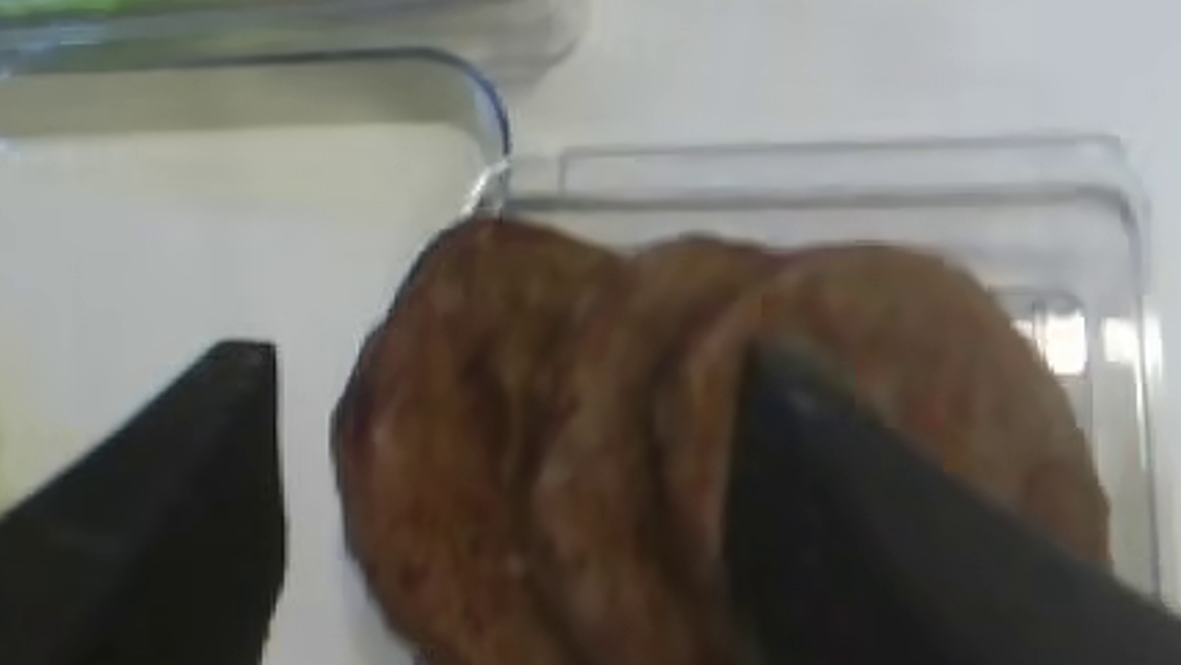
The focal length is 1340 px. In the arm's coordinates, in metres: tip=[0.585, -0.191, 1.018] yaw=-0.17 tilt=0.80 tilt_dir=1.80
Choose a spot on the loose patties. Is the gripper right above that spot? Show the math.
Loose patties: at (699, 456)
Where the gripper would land: (826, 561)
Error right in the picture ~ -0.013 m
Error up in the picture ~ 0.015 m
Picture right, in the arm's axes = (cos(yaw), sin(yaw)) = (cos(-0.17), sin(-0.17)) = (0.986, -0.169)
Picture up, in the arm's axes = (-sin(yaw), cos(yaw)) = (0.169, 0.986)
Move = error right * picture right + error up * picture up = -0.013 * (0.986, -0.169) + 0.015 * (0.169, 0.986) = (-0.010, 0.017) m
Goal = tip + move = (0.585, -0.191) + (-0.010, 0.017) = (0.575, -0.174) m
Length of the move = sqrt((-0.010)**2 + 0.017**2) = 0.01972 m
Lined up (within 0.02 m)? 0.01972 < 0.02, so yes
